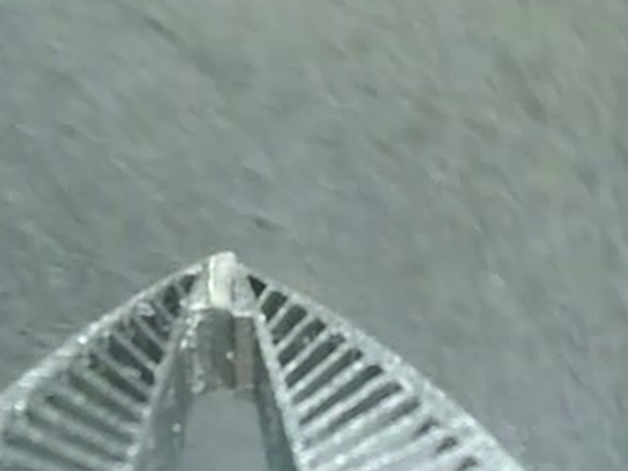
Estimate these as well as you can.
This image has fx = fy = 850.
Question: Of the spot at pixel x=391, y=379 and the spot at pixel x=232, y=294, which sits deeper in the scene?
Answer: The spot at pixel x=232, y=294.

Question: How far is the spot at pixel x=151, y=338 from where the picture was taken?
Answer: 114 millimetres.

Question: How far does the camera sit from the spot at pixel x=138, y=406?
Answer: 102 millimetres.

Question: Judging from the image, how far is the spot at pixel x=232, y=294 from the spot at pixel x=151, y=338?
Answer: 16 millimetres.

